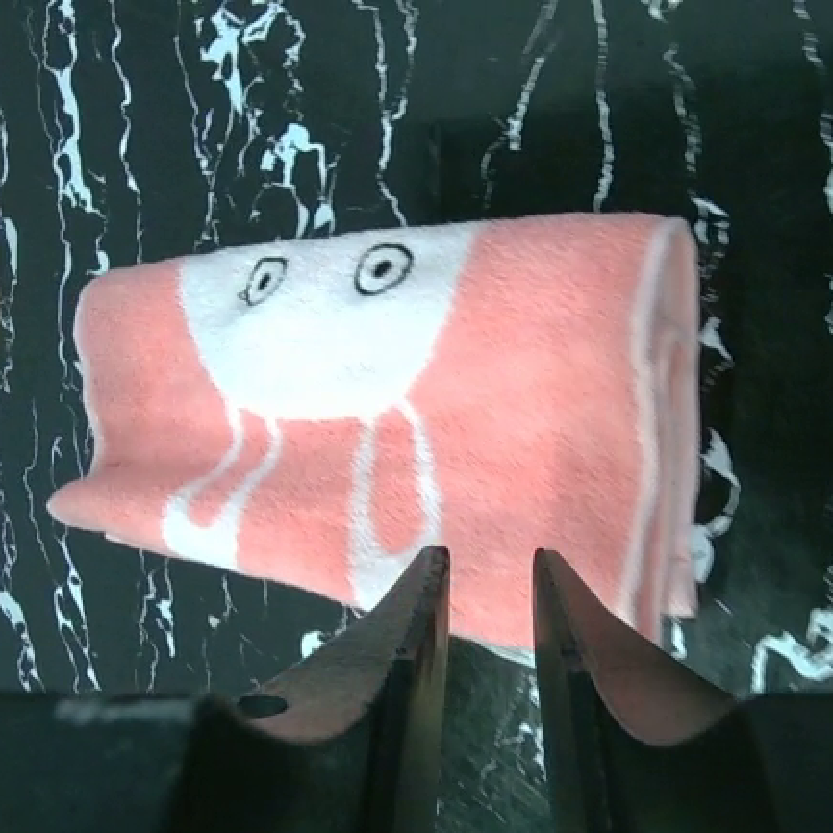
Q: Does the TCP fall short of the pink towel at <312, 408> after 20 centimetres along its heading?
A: No
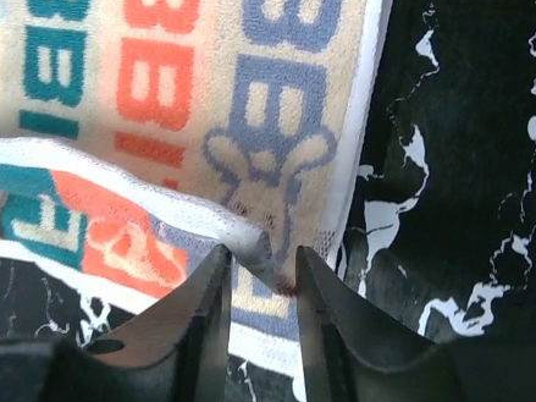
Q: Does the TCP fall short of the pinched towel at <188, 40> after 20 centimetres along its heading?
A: No
